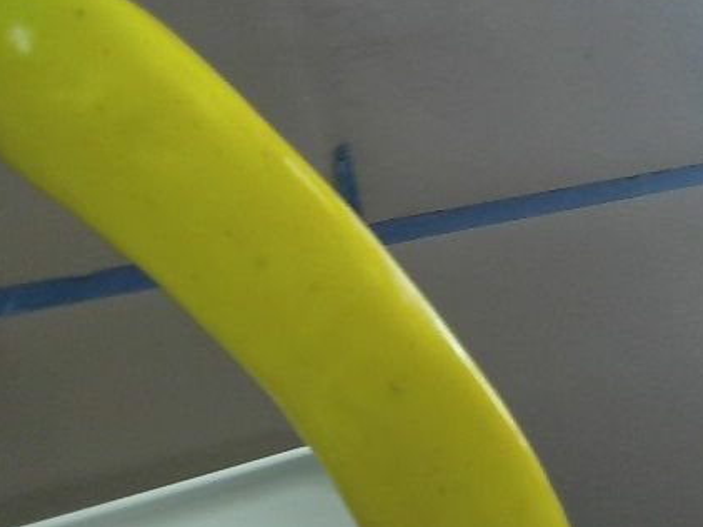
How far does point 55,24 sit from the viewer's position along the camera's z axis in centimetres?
10.9

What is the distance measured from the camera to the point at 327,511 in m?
0.278

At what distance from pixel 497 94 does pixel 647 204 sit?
86 mm

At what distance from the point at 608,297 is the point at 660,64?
0.124 metres

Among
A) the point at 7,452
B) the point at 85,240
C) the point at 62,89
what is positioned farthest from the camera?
the point at 85,240

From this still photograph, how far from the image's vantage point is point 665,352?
332mm

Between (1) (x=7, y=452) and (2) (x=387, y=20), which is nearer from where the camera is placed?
(1) (x=7, y=452)

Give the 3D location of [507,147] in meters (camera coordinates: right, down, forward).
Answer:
(0.068, -0.050, 0.332)

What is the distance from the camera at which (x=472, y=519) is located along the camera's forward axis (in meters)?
0.109

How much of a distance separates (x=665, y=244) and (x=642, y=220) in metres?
0.016

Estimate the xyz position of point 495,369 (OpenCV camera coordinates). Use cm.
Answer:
(5.8, 4.3, 30.9)

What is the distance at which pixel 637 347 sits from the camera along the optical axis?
0.328m

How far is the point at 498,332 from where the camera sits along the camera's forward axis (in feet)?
1.025

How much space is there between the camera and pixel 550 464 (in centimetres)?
30.6

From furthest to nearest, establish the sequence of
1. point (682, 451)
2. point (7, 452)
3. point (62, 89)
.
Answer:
point (682, 451)
point (7, 452)
point (62, 89)

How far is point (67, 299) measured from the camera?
273 mm

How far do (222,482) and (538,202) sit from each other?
17.2 centimetres

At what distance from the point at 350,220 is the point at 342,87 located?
0.213 metres

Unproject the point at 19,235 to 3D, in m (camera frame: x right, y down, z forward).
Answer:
(-0.112, -0.009, 0.273)

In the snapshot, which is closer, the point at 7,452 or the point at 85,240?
the point at 7,452

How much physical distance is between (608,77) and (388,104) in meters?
0.113

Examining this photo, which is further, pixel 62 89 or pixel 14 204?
pixel 14 204

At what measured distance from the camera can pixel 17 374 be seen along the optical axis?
26.4cm
